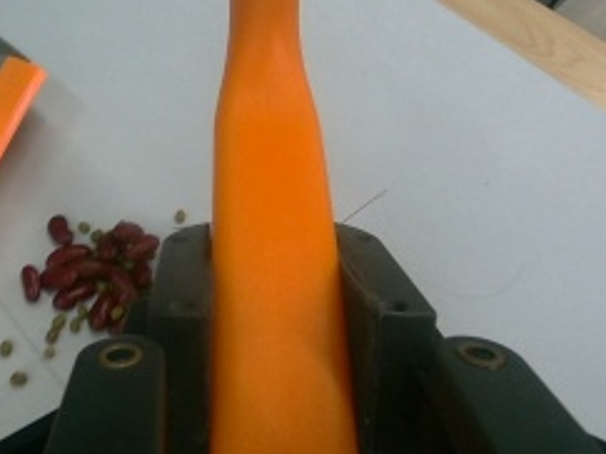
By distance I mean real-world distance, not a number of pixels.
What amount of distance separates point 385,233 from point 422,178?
3.9 cm

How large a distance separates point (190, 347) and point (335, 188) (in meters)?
0.177

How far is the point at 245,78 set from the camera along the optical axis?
0.411ft

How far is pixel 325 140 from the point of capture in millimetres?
260

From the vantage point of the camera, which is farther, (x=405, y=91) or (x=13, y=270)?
(x=405, y=91)

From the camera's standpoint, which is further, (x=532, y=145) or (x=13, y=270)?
(x=532, y=145)

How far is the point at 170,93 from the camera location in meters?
0.254

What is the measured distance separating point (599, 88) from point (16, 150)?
1.126 feet

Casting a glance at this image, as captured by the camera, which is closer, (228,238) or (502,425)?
(502,425)

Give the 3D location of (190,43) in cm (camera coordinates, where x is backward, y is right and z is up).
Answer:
(-27.5, -5.8, 9.4)

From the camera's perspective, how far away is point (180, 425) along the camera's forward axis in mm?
76

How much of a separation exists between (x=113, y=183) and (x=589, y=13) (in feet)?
5.765

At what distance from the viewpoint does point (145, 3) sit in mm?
285

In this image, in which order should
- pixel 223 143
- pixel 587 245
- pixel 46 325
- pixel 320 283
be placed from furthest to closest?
pixel 587 245, pixel 46 325, pixel 223 143, pixel 320 283

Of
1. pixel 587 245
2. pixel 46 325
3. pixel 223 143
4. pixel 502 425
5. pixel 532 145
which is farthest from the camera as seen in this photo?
pixel 532 145

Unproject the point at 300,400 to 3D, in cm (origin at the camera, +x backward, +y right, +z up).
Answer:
(-7.9, -0.1, -2.5)

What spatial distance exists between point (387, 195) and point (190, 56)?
0.120 m

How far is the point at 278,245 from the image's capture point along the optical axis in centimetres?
9.3

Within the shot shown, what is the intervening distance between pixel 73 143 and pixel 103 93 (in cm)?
3.3

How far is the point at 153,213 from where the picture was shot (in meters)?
0.215

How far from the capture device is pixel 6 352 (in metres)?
0.170

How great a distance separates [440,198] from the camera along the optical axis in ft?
0.844

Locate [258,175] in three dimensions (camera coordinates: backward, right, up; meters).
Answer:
(-0.104, -0.009, 0.010)
